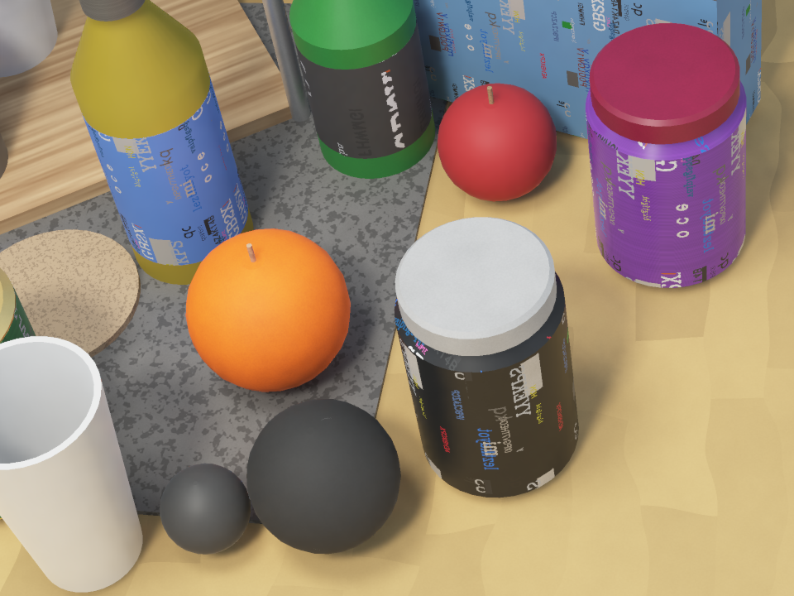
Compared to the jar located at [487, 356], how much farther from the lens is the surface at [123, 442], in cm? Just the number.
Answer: 12.2
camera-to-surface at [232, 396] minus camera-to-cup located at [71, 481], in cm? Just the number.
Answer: 12.9
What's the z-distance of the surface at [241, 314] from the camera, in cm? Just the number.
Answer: 82.4
